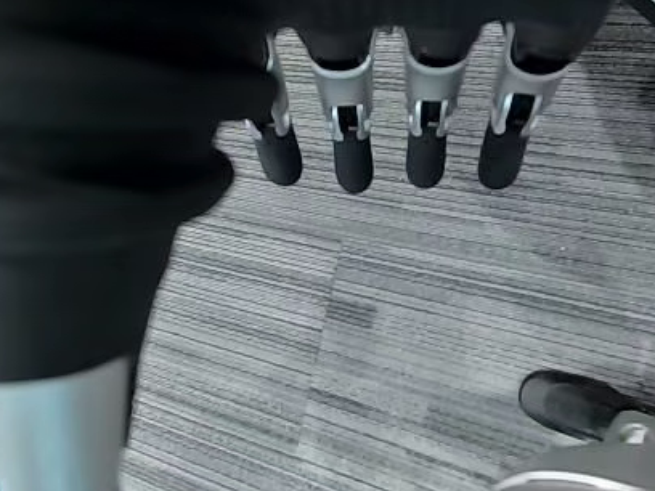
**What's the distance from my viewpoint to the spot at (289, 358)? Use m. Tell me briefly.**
About 0.640 m from the camera.

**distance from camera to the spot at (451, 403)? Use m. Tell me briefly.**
Estimated at 0.558 m.

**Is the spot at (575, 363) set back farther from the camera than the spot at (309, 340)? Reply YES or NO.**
NO

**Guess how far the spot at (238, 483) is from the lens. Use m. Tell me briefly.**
Approximately 0.648 m.

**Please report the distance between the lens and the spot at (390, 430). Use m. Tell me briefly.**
Close to 0.581 m.

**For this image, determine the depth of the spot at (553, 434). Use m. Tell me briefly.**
Roughly 0.516 m from the viewpoint.

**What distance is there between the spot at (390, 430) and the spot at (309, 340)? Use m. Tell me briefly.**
roughly 0.147 m

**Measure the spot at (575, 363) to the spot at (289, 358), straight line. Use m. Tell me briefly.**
About 0.335 m apart.

